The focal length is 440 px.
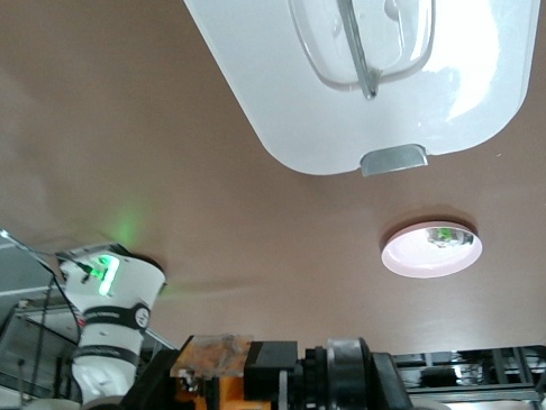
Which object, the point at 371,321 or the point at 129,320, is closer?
the point at 129,320

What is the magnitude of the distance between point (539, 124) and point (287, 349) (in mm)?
568

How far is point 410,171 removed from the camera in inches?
25.71

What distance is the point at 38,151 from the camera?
675mm

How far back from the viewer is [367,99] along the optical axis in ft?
1.198

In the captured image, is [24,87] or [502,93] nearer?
[502,93]

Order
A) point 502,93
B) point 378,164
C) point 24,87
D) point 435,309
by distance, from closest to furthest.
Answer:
point 502,93
point 378,164
point 24,87
point 435,309

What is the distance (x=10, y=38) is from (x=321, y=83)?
1.283ft

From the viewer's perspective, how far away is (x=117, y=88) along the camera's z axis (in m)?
0.567

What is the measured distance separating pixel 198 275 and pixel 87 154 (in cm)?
39.2

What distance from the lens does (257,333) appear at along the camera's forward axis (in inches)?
48.27

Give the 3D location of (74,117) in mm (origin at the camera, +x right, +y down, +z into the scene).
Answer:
(-270, -119, 614)

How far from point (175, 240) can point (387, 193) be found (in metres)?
0.413

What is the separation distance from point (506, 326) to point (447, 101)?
0.969 meters

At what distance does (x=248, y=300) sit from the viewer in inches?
41.53

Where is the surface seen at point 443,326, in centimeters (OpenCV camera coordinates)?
(45.5, 32.4, 112.3)

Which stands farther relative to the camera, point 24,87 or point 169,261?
point 169,261

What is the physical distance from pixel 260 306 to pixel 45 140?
62.0 cm

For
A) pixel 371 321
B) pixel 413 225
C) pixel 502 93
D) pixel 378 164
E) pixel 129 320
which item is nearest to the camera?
pixel 502 93

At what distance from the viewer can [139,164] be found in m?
0.681

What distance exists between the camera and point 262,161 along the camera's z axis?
0.657 m

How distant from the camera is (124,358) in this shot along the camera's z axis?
82.6 centimetres

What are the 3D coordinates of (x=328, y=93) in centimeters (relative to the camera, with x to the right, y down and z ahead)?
(4.7, -9.2, 36.2)
